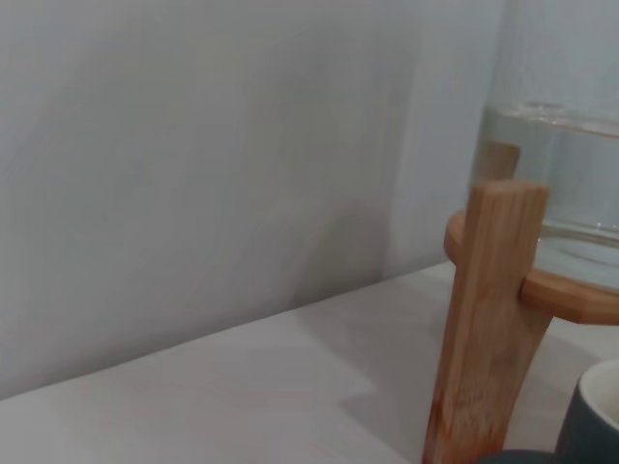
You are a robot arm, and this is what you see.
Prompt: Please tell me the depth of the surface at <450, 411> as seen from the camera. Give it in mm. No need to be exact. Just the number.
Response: 266

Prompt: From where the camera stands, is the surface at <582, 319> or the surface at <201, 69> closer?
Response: surface at <582, 319>

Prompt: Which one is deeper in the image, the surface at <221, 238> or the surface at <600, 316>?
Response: surface at <221, 238>

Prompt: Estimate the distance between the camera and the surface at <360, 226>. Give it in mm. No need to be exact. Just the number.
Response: 458

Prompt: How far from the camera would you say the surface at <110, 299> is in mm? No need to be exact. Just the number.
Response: 337

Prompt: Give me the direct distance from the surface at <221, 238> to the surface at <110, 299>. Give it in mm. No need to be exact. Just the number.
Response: 76

